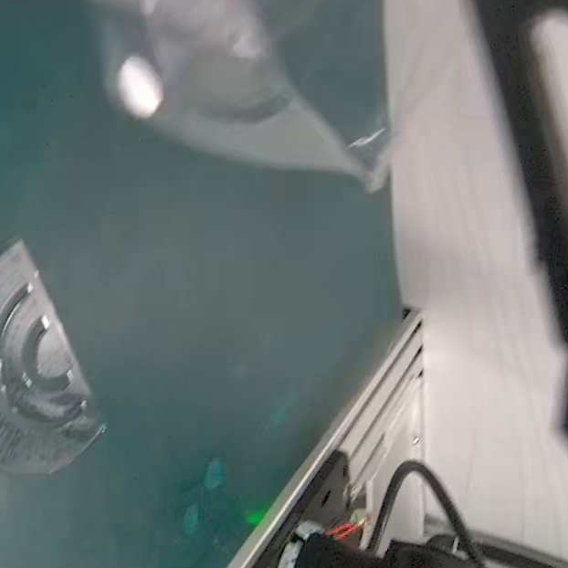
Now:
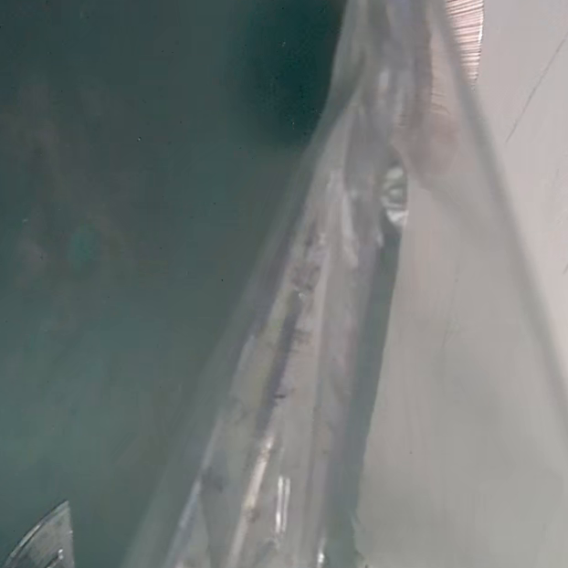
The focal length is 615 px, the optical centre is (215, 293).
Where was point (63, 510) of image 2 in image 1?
[17, 247]
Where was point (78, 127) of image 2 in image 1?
out of view
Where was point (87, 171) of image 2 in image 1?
out of view
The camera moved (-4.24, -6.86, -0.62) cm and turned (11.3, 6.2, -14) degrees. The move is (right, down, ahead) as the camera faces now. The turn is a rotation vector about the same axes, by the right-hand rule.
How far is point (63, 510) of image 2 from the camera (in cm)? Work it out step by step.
Same point in image 1: (17, 247)
Lens distortion: small, but non-square pixels can throw off triangulation
Depth by eye ≈ 23.2 cm
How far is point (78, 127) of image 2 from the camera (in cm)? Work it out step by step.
Same point in image 1: out of view, so can't triangulate
Depth by eye ≈ 20.1 cm
